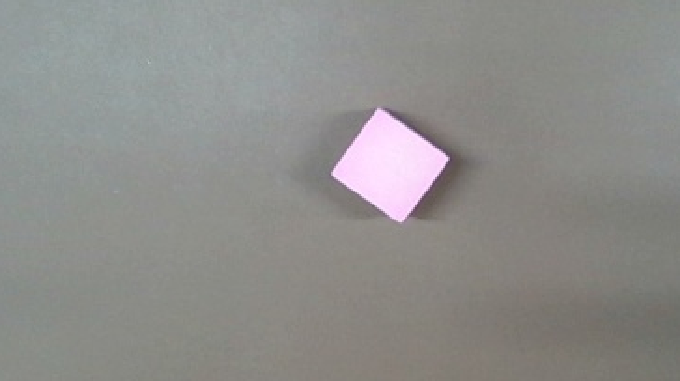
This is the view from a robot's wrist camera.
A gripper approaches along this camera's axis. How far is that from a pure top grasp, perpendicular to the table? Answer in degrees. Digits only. 9
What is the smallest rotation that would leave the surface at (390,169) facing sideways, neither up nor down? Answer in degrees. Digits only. 89
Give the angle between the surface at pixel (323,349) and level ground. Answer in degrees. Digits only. 0
